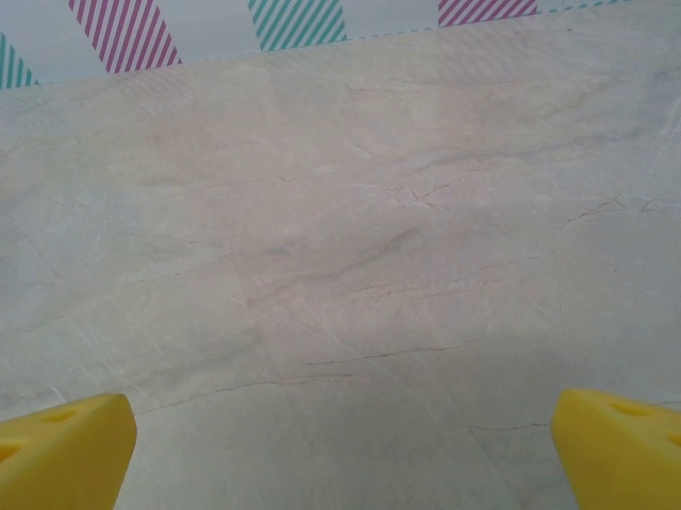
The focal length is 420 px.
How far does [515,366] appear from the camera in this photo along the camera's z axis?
0.17m

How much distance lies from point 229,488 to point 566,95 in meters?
0.30

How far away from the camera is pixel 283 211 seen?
24.6 cm

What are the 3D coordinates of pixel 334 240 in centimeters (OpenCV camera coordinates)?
(0.0, -0.8, 22.4)

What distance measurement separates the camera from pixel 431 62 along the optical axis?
33.2 cm

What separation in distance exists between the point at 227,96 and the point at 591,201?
284mm

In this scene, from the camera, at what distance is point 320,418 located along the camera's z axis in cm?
16.4

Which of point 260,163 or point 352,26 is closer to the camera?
point 260,163

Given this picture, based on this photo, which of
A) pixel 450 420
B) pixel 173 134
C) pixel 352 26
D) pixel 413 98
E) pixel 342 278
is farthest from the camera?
pixel 352 26

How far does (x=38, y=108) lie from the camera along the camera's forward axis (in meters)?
0.40

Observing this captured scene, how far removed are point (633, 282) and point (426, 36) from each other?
0.28 metres

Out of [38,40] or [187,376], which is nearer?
[187,376]

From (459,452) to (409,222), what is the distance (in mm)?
116

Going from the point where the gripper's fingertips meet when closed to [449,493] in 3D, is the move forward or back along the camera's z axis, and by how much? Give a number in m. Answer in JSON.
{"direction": "forward", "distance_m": 0.047}

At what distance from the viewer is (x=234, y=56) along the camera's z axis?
40.3 cm

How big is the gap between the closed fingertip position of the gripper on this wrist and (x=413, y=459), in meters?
0.07

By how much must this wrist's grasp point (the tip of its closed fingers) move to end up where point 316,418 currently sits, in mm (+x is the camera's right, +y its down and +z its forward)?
(-9, 29, 72)

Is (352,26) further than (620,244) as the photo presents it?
Yes

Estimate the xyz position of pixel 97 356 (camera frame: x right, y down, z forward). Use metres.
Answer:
(-0.115, 0.048, 0.201)

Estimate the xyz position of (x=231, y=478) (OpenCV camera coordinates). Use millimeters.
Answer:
(-39, 83, 155)

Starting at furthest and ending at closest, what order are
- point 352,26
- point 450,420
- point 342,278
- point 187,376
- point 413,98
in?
point 352,26 → point 413,98 → point 342,278 → point 187,376 → point 450,420

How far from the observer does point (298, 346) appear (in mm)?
186

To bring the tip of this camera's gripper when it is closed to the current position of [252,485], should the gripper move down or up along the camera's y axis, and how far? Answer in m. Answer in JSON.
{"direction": "down", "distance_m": 0.049}

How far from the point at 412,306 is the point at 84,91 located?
0.40m

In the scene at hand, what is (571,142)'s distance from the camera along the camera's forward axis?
0.24m

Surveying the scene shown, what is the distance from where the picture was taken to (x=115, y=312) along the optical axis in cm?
21.7

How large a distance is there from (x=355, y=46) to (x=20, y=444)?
381 mm
